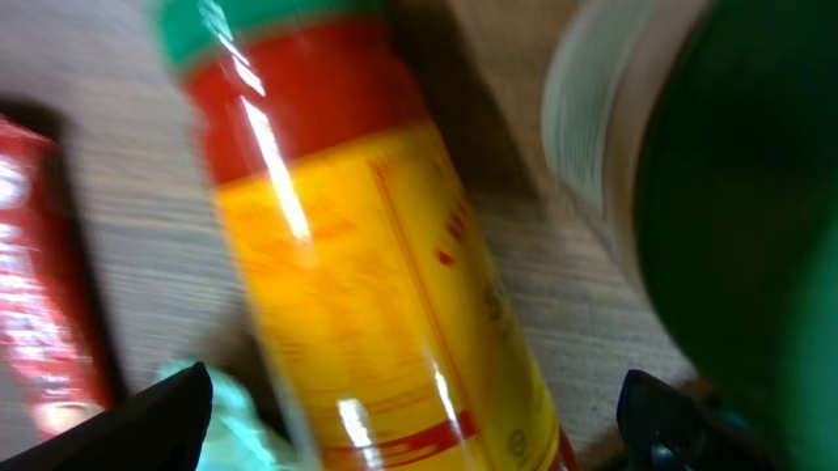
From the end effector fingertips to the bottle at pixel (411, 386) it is 3 cm.
